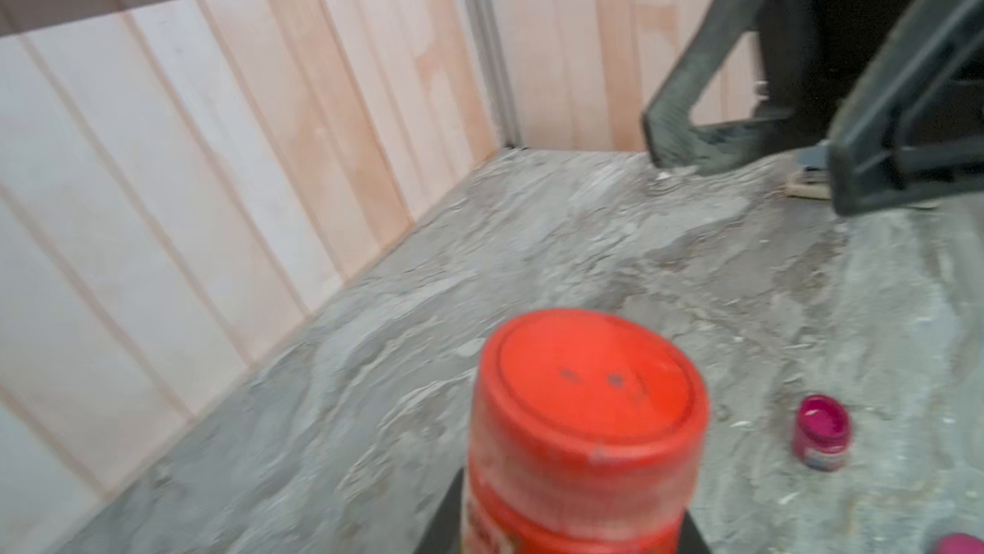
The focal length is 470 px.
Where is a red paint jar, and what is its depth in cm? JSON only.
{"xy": [591, 397], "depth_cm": 6.0}
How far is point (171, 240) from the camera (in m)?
0.436
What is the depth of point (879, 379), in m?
0.349
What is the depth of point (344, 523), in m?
0.342
